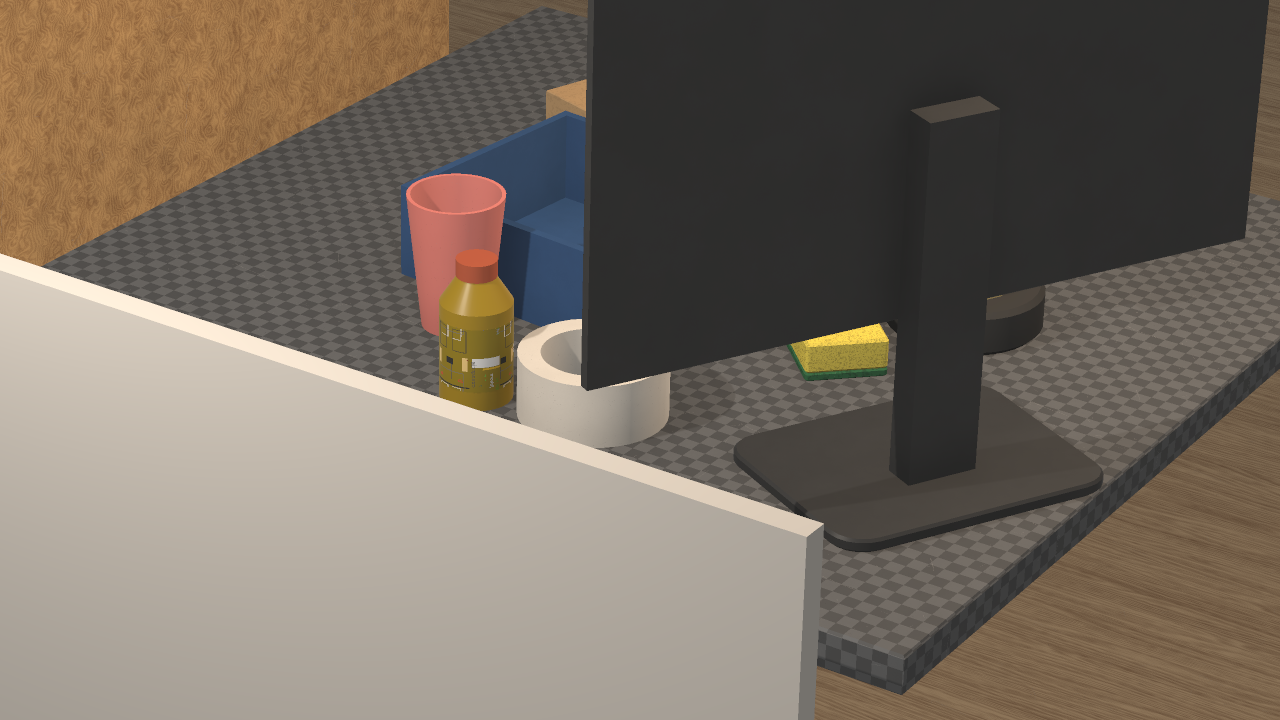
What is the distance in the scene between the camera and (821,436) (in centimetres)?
272.8

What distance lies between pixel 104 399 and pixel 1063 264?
665mm

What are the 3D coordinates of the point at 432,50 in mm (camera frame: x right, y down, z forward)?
(-190, -283, 3554)

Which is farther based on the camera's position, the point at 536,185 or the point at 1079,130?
the point at 536,185

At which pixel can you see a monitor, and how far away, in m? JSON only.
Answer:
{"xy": [897, 211], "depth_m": 2.597}

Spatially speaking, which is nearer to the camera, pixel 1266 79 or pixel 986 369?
pixel 986 369

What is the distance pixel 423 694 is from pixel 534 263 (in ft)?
1.532

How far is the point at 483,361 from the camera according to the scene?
2.755 meters

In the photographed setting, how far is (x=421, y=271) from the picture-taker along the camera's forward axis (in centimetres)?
286.0

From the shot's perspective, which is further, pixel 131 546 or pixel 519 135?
pixel 519 135

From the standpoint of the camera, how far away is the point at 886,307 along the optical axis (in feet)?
8.616

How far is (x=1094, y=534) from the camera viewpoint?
4.217m

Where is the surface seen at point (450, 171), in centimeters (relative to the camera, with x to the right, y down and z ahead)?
(-14.5, -14.4, 297.3)

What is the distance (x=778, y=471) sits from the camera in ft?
8.794

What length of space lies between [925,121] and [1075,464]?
297 millimetres

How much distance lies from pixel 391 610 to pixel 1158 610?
67.80 inches

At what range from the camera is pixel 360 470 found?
2.473 m

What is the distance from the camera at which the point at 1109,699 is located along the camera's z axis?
12.831ft
